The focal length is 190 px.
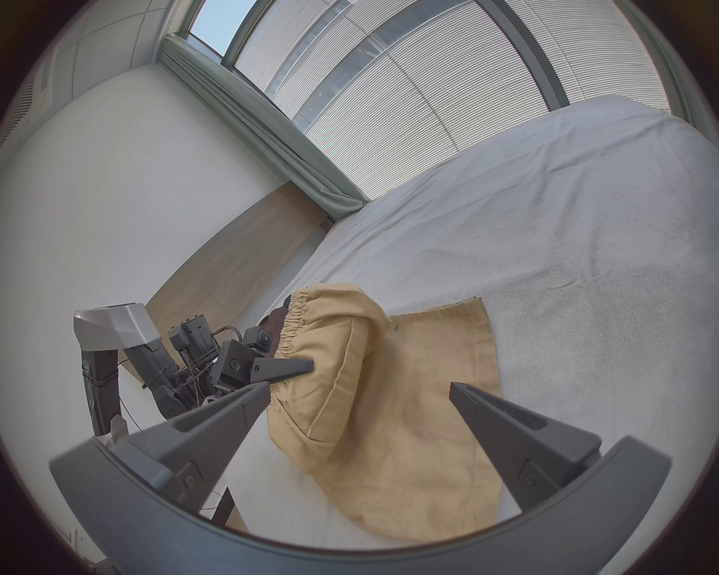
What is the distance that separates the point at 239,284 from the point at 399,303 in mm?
896

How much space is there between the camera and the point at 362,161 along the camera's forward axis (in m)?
1.11

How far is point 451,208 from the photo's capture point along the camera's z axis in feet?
1.46

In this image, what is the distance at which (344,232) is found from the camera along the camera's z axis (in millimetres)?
1005

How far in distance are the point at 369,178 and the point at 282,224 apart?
25.47 inches

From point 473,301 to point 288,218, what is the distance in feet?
4.12

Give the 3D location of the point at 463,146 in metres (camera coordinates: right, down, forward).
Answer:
(0.596, -0.805, 0.871)

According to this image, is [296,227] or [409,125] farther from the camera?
[296,227]

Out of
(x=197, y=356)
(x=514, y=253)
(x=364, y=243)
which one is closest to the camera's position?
(x=197, y=356)

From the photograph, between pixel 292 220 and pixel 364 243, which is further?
pixel 292 220

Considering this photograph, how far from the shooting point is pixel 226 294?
33.65 inches

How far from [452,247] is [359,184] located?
1113 mm

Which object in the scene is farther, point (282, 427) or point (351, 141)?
point (351, 141)

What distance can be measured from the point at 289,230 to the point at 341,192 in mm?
430

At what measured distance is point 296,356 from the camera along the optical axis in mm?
178

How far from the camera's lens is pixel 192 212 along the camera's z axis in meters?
0.82

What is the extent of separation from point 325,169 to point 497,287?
1265 millimetres

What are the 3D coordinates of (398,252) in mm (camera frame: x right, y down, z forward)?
(99, -87, 467)

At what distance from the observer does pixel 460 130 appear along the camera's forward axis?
810 mm

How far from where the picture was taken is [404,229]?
54.5cm

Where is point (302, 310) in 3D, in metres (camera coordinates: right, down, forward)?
(-0.060, 0.023, 0.203)

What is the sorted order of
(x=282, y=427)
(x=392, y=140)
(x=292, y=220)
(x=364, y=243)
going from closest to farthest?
(x=282, y=427)
(x=364, y=243)
(x=392, y=140)
(x=292, y=220)

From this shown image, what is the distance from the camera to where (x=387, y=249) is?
0.52 m
